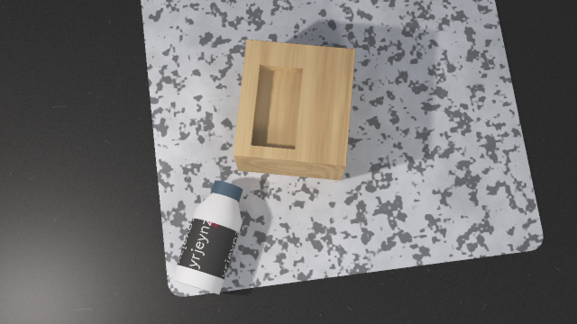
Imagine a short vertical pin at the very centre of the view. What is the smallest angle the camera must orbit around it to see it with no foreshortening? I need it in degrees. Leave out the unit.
77
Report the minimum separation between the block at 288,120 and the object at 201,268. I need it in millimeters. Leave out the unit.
21
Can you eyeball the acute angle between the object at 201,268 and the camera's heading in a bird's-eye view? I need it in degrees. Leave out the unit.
17
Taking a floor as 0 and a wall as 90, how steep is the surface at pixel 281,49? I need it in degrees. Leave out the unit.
0
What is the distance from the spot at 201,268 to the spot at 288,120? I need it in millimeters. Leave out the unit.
165
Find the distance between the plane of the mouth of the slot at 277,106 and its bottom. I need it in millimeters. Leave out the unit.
14
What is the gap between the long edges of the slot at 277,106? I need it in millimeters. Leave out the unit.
42
